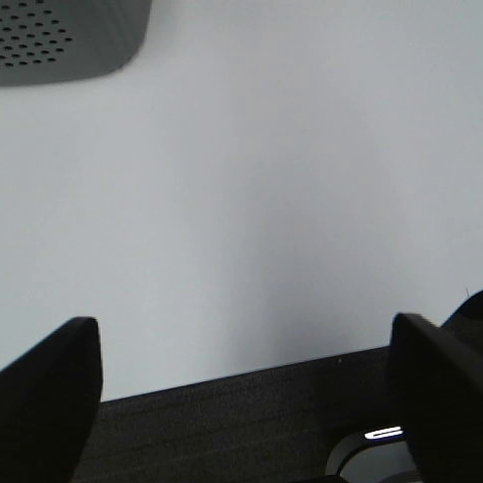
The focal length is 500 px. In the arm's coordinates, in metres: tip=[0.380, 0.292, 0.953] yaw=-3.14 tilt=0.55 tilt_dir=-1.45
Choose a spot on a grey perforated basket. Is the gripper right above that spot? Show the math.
Grey perforated basket: pixel (25, 41)
Going straight down, the gripper lands at: (259, 324)
Offset right in the image ≈ -0.151 m
Offset up in the image ≈ 0.177 m
Image right, in the arm's axes = (cos(yaw), sin(yaw)) = (cos(-3.14), sin(-3.14)) = (-1.000, -0.002)
Image up, in the arm's axes = (-sin(yaw), cos(yaw)) = (0.002, -1.000)
Move = offset right * image right + offset up * image up = -0.151 * (-1.000, -0.002) + 0.177 * (0.002, -1.000) = (0.151, -0.177) m
Goal = tip + move = (0.380, 0.292) + (0.151, -0.177) = (0.531, 0.115) m
Distance to move = sqrt(0.151^2 + (-0.177)^2) = 0.233 m
Lined up (within 0.02 m)? 0.233 >= 0.02, so no
